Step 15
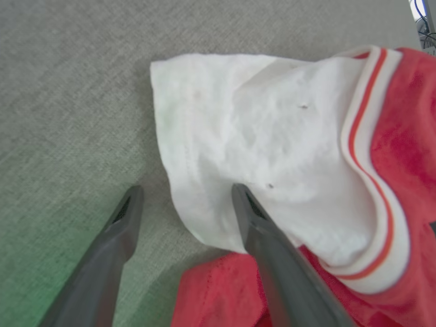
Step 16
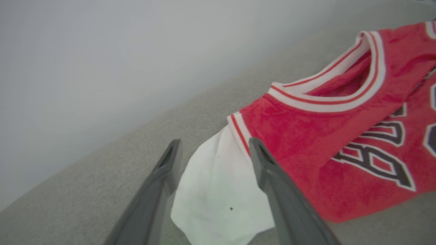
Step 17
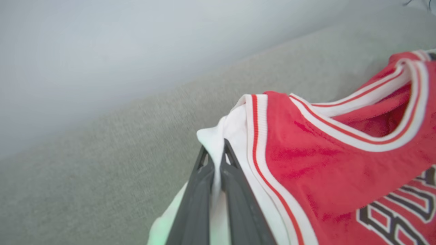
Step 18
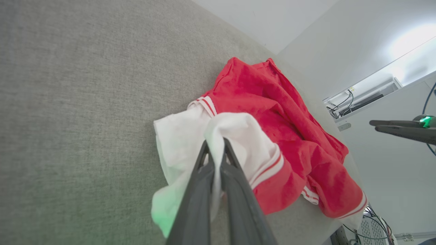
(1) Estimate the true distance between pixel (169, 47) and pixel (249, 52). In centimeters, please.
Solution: about 16.8 cm
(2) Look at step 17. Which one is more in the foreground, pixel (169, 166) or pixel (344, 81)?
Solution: pixel (169, 166)
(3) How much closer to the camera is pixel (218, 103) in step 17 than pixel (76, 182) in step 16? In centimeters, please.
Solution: 3.2 cm
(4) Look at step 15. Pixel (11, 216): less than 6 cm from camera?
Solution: no
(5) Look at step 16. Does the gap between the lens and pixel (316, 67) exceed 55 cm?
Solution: no
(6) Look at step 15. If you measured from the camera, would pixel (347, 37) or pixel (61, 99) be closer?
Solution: pixel (61, 99)
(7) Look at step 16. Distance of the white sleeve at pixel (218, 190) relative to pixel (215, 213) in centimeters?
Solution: about 2.2 cm
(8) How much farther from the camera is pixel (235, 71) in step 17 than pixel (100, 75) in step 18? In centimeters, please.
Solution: 9.3 cm
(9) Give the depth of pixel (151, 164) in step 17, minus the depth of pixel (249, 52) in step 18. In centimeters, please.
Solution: -13.8 cm
